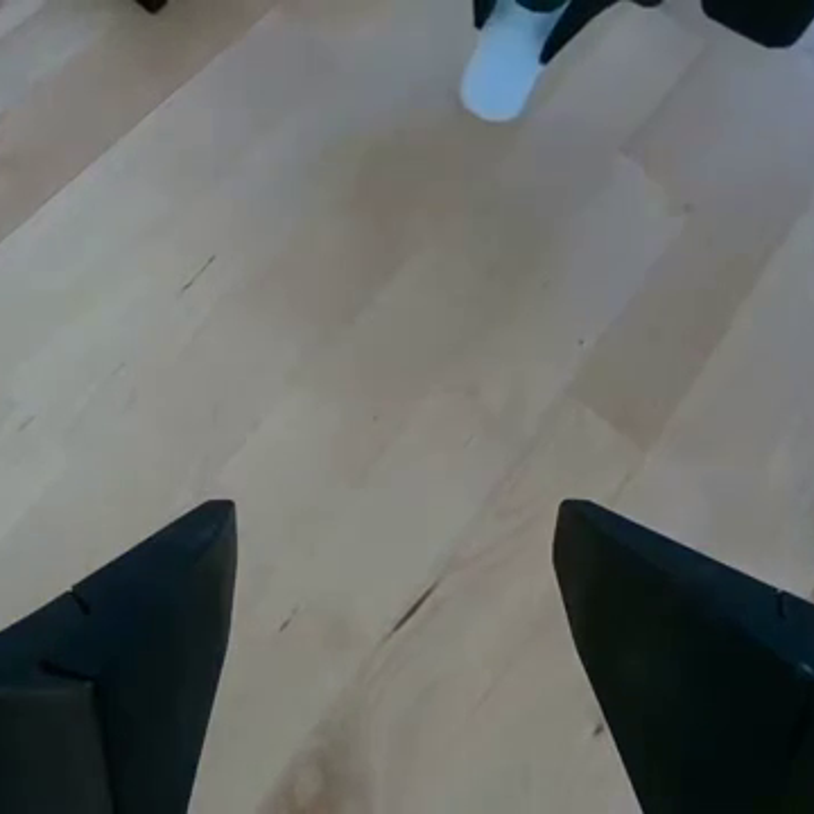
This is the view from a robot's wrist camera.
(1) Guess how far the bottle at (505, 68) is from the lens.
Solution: 34.3 cm
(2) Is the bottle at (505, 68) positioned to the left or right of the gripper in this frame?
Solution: right
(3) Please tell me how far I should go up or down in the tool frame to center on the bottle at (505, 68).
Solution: up: 9.1 cm
